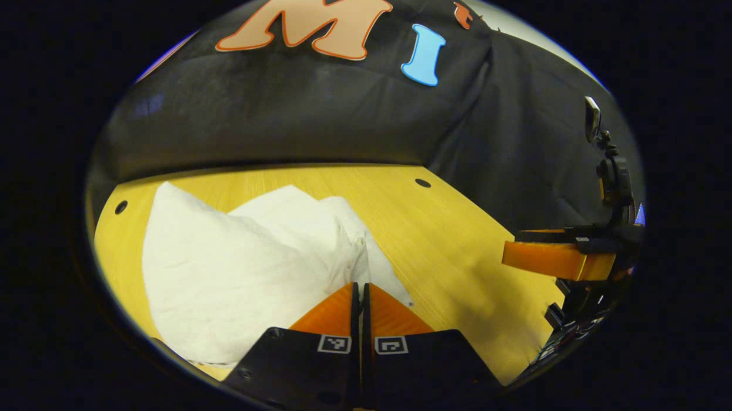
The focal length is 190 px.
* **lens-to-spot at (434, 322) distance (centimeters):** 18.5
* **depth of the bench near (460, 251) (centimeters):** 32.7
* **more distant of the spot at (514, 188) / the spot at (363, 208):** spot at (514, 188)
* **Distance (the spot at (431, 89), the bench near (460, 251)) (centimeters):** 47.4
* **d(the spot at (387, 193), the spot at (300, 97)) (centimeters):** 30.5
